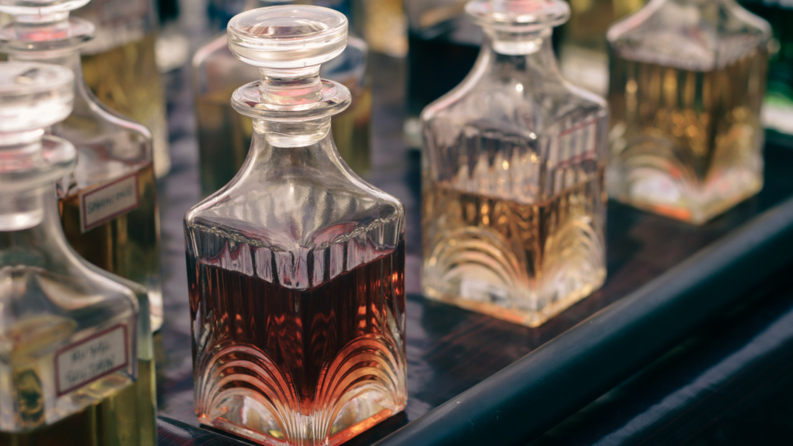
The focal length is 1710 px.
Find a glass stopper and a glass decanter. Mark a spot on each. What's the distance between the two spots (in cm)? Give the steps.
Glass stopper: pixel (290, 60), depth ≈ 82.4 cm
Glass decanter: pixel (296, 256), depth ≈ 84.6 cm
Offset across the image ≈ 9.5 cm
Depth offset = 84.6 − 82.4 = 2.2 cm
Distance = √(offset across the image² + depth offset²) = √(9.5² + 2.2²) = 9.8 cm
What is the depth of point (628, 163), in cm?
121.5
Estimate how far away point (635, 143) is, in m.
1.207
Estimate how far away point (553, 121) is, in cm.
100.8
